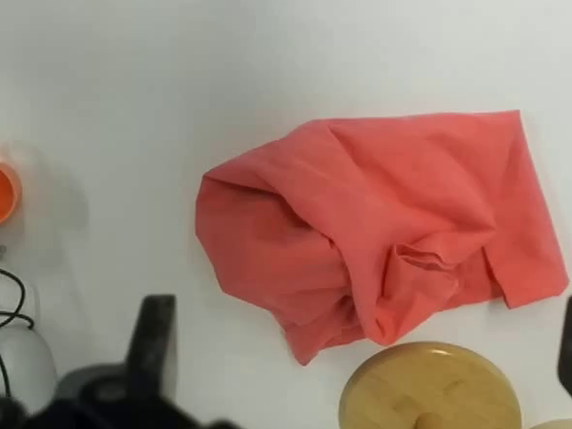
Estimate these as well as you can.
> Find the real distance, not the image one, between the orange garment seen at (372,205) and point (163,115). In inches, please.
8.2 in.
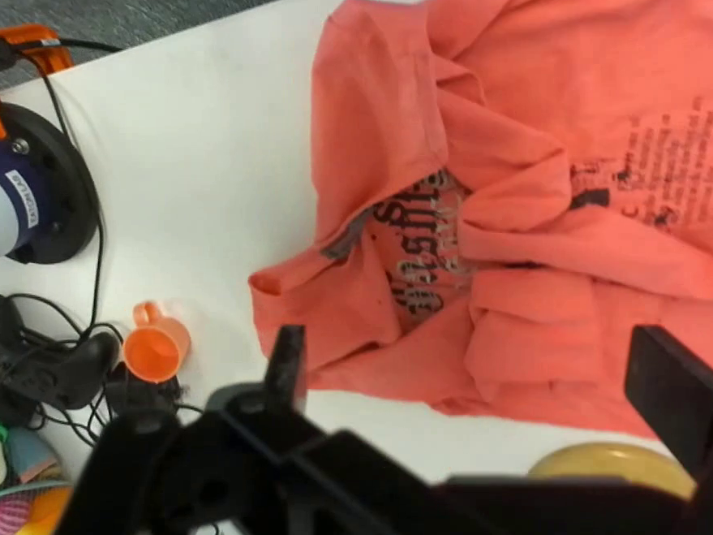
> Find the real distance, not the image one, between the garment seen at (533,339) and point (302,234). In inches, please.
8.3 in.
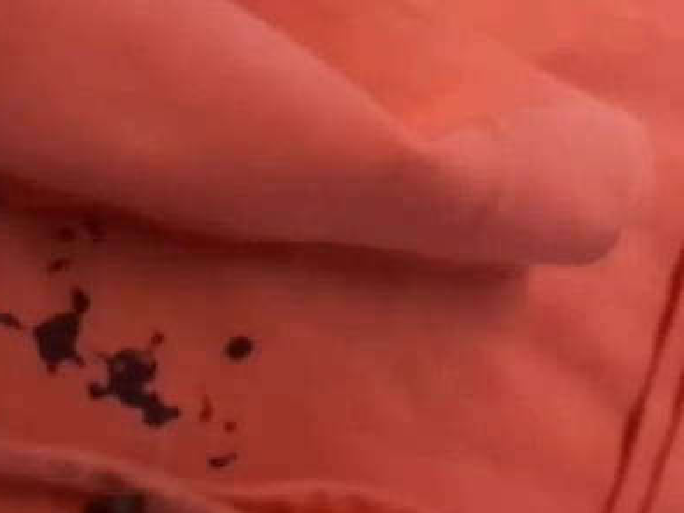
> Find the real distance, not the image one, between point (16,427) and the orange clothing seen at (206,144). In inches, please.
2.0 in.
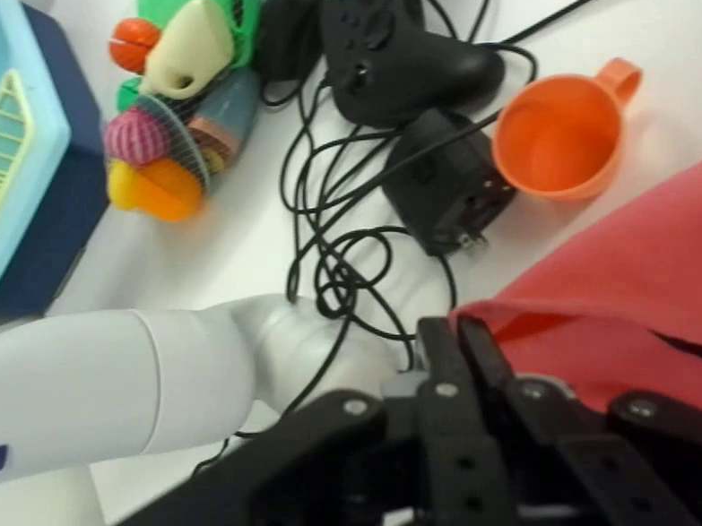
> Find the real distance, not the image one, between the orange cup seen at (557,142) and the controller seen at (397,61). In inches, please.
4.3 in.
